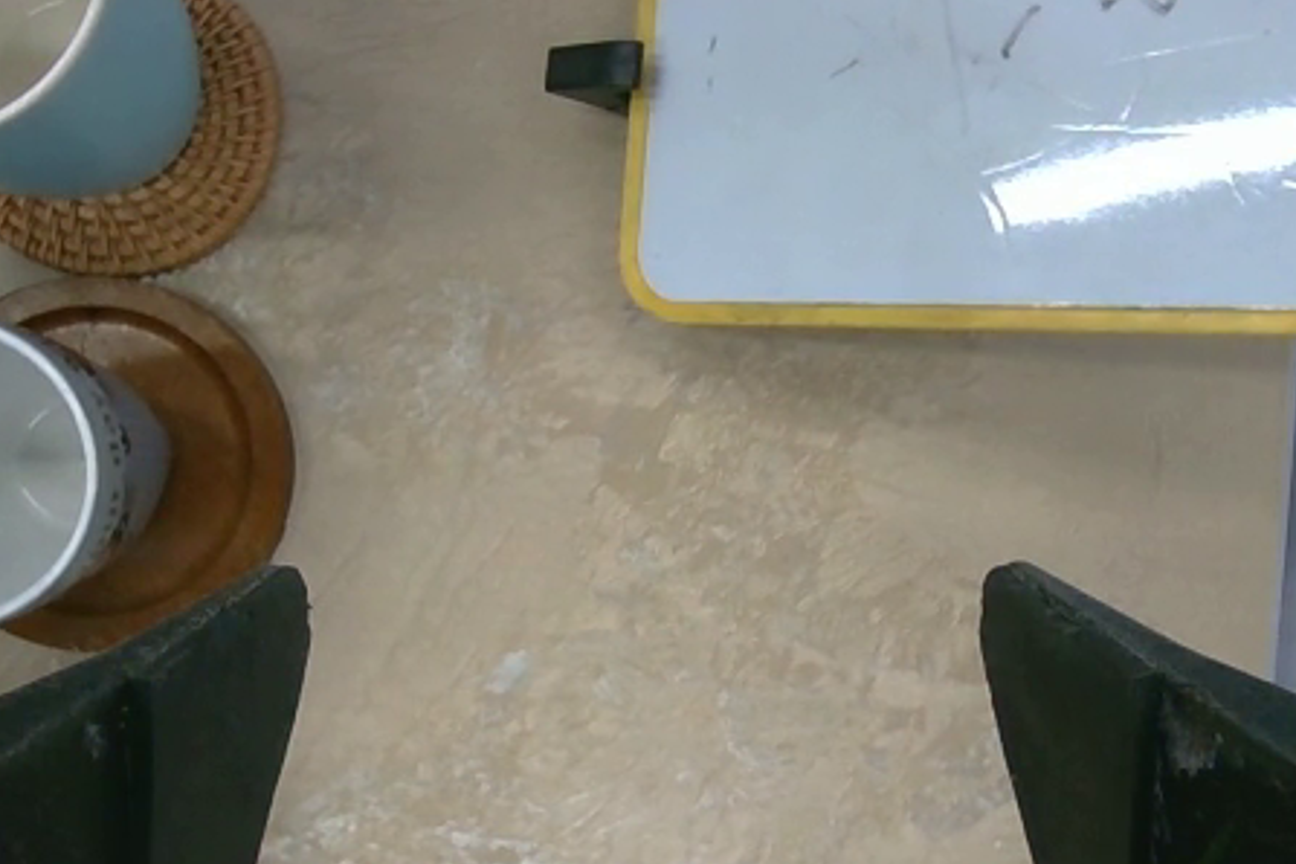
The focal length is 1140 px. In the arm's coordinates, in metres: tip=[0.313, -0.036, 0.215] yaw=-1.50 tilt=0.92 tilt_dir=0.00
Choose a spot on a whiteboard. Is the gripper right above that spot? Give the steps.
Whiteboard: pixel (1027, 30)
Spot straight below the gripper: (593, 533)
Offset right in the image ≈ 0.103 m
Offset up in the image ≈ 0.125 m
Image right, in the arm's axes = (cos(yaw), sin(yaw)) = (cos(-1.50), sin(-1.50)) = (0.071, -0.997)
Image up, in the arm's axes = (-sin(yaw), cos(yaw)) = (0.997, 0.071)
Move = offset right * image right + offset up * image up = 0.103 * (0.071, -0.997) + 0.125 * (0.997, 0.071) = (0.132, -0.094) m
Target = tip + move = (0.313, -0.036) + (0.132, -0.094) = (0.445, -0.130) m
Length of the move = sqrt(0.132^2 + (-0.094)^2) = 0.162 m
Lined up (within 0.02 m)? 0.162 >= 0.02, so no
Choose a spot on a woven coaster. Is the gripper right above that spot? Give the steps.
Woven coaster: pixel (163, 224)
Spot straight below the gripper: (593, 533)
Offset right in the image ≈ -0.127 m
Offset up in the image ≈ 0.093 m
Image right, in the arm's axes = (cos(yaw), sin(yaw)) = (cos(-1.50), sin(-1.50)) = (0.071, -0.997)
Image up, in the arm's axes = (-sin(yaw), cos(yaw)) = (0.997, 0.071)
Move = offset right * image right + offset up * image up = -0.127 * (0.071, -0.997) + 0.093 * (0.997, 0.071) = (0.084, 0.133) m
Target = tip + move = (0.313, -0.036) + (0.084, 0.133) = (0.397, 0.097) m
Length of the move = sqrt(0.084^2 + 0.133^2) = 0.157 m
Lined up (within 0.02 m)? 0.157 >= 0.02, so no
